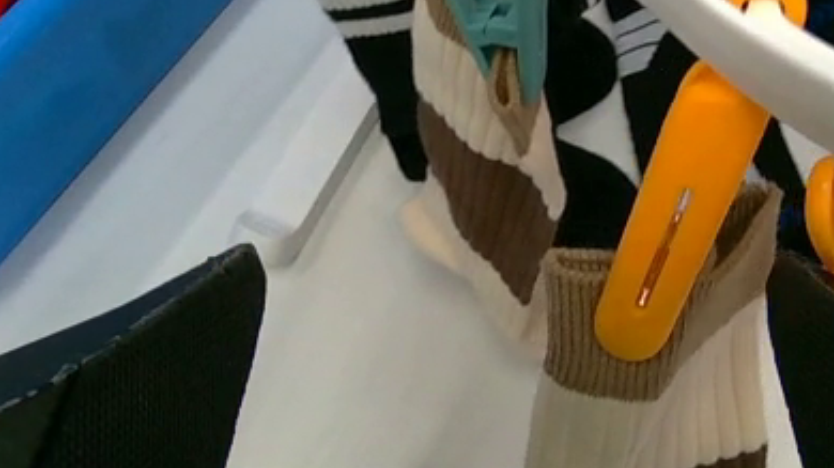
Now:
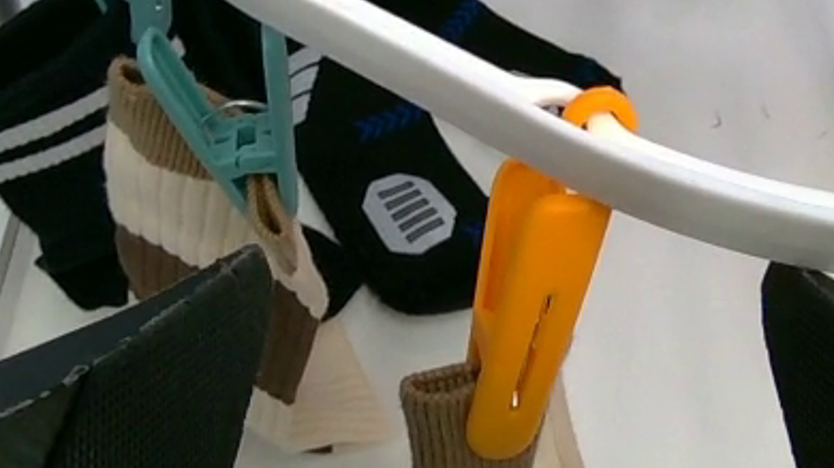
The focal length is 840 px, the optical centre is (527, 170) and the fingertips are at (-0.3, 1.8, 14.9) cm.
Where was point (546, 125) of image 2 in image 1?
[706, 3]
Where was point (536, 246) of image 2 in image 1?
[678, 133]
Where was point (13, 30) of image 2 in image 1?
out of view
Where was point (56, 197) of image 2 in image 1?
[391, 63]
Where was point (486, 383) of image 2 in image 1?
[616, 271]
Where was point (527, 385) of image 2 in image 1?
[656, 286]
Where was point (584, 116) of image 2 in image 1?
out of view
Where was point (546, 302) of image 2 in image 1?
[682, 196]
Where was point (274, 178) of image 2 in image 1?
[515, 53]
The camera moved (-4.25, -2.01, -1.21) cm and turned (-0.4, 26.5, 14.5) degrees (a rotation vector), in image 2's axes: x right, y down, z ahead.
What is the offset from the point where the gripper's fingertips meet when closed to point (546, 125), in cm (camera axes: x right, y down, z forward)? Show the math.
Same point in image 1: (706, 3)
Lens distortion: small
Corrected for the turn = (706, 3) rotated by (0.4, -26.5, -14.5) degrees = (264, 3)
Disparity in x = 264 - 546 = -282 px
Pixels from centre = 264 - 527 = -263 px
Depth = (focal length * move right - pixels from centre * move ahead) / disparity = (840 * (-4.25) - (-263) * (-1.21)) / (-282) = (-3570 - 318.23) / (-282) = -3888.23 / (-282) = 13.8 cm
Right of the camera = (x - centre x) * depth / focal length = (546 - 527) * 13.8 / 840 = 0.3 cm
Down from the camera = (y - centre y) * depth / focal length = (125 - 170) * 13.8 / 840 = -0.7 cm
Offset = (right, down, depth) - fingertips = (0.3, -0.7, 13.8) - (-0.3, 1.8, 14.9) = (0.6, -2.5, -1.1) cm
Would closing now pinch that exact spot? no
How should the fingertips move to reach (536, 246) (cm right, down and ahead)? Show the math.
Same point in image 1: (678, 133)
Lens distortion: small
Corrected for the turn = (678, 133) rotated by (0.4, -26.5, -14.5) degrees = (270, 139)
Disparity in x = 270 - 536 = -266 px
Pixels from centre = 270 - 527 = -257 px
Depth = (focal length * move right - pixels from centre * move ahead) / disparity = (840 * (-4.25) - (-257) * (-1.21)) / (-266) = (-3570 - 310.97) / (-266) = -3880.97 / (-266) = 14.6 cm
Right of the camera = (x - centre x) * depth / focal length = (536 - 527) * 14.6 / 840 = 0.2 cm
Down from the camera = (y - centre y) * depth / focal length = (246 - 170) * 14.6 / 840 = 1.3 cm
Offset = (right, down, depth) - fingertips = (0.2, 1.3, 14.6) - (-0.3, 1.8, 14.9) = (0.5, -0.5, -0.3) cm
Would closing now pinch that exact spot? yes
